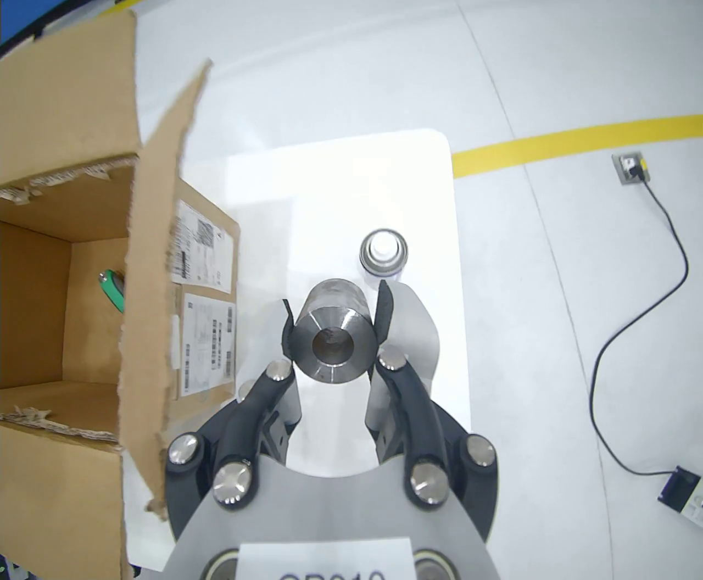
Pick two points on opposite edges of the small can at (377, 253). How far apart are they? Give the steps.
Real span ≈ 4.3 cm
Opposite edges: (360, 253), (407, 253)
Apparent span = 407 - 360 = 47 px
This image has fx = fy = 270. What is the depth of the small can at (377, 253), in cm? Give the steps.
Distance = focal length × real span / apparent span = 270 × 4.3 / 47 = 24.7 cm
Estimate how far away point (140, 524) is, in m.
0.344
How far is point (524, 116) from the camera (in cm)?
90.4
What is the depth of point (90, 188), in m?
0.256
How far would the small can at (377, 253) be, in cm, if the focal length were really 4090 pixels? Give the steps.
Distance = focal length × real span / apparent span = 4090 × 4.3 / 47 = 374.2 cm
